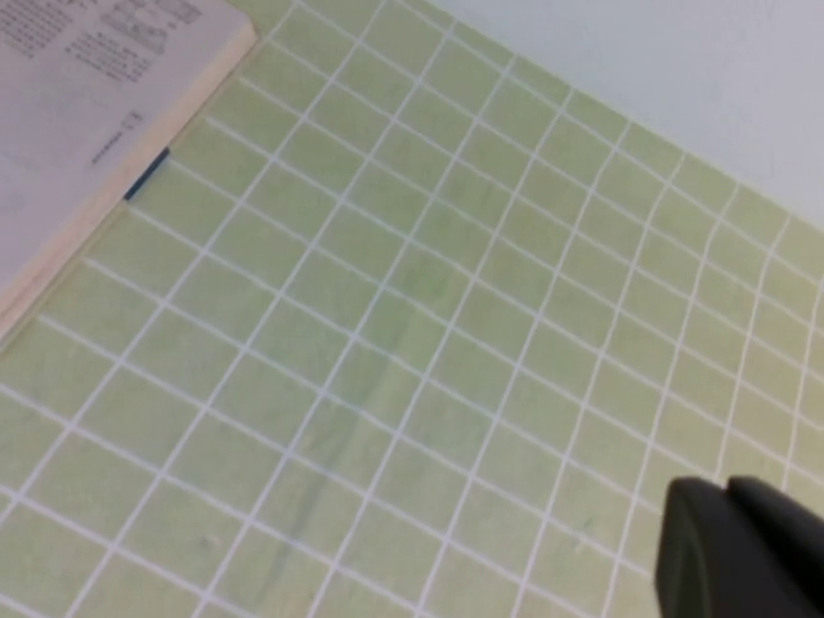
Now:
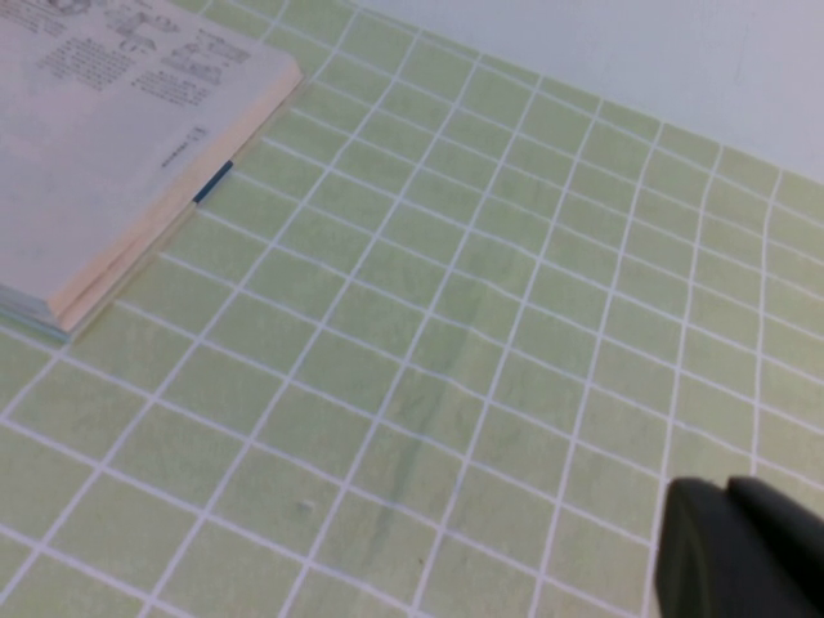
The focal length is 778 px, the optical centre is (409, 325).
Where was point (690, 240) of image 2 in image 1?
[628, 259]
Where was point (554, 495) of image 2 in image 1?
[443, 532]
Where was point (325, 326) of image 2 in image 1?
[248, 349]
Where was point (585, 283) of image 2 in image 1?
[514, 306]
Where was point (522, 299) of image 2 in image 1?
[449, 323]
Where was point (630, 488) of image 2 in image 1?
[514, 529]
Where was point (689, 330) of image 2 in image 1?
[604, 362]
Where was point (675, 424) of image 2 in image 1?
[569, 461]
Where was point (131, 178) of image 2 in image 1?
[62, 174]
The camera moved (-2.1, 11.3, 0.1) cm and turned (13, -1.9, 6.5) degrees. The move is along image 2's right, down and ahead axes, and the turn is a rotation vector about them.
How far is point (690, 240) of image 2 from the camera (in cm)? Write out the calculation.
Match in image 1: (628, 259)
Lens distortion: small
With the camera's turn undone = (628, 259) rotated by (-13, 1.9, -6.5) degrees = (658, 410)
Disparity in y = 410 − 240 = 170 px
Pixels from centre = 410 − 325 = 85 px
Depth = (focal length × move down − pixels from centre × move ahead) / disparity = (778 × 11.3 − 85 × 0.1) / 170 = (8791.4 − 8.5) / 170 = 8782.9 / 170 = 51.7 cm
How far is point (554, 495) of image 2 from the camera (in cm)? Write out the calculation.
Match in image 1: (443, 532)
Lens distortion: small
With the camera's turn undone = (443, 532) rotated by (-13, 1.9, -6.5) degrees = (509, 730)
Disparity in y = 730 − 495 = 235 px
Pixels from centre = 730 − 325 = 405 px
Depth = (focal length × move down − pixels from centre × move ahead) / disparity = (778 × 11.3 − 405 × 0.1) / 235 = (8791.4 − 40.5) / 235 = 8750.9 / 235 = 37.2 cm
